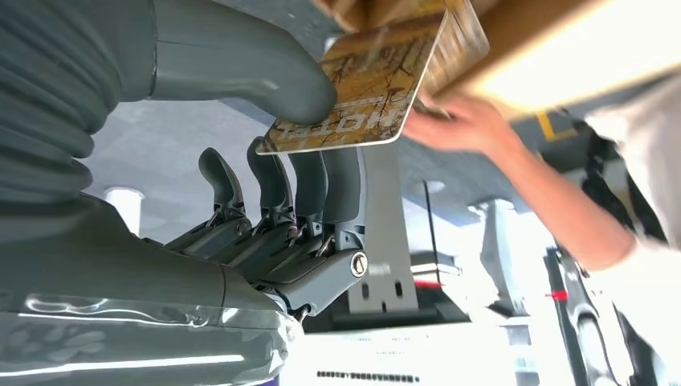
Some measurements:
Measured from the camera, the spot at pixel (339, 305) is 78 cm away.
